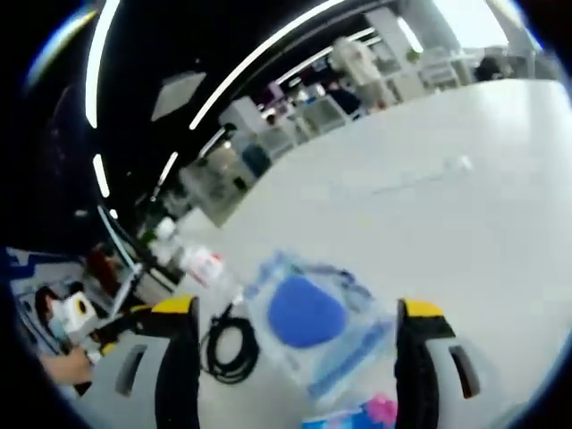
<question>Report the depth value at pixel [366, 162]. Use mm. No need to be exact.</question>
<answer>398mm.</answer>
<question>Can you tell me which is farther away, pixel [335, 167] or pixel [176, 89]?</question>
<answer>Pixel [176, 89] is the more distant one.</answer>
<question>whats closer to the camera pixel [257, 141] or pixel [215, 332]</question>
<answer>Pretty sure it's pixel [215, 332].</answer>
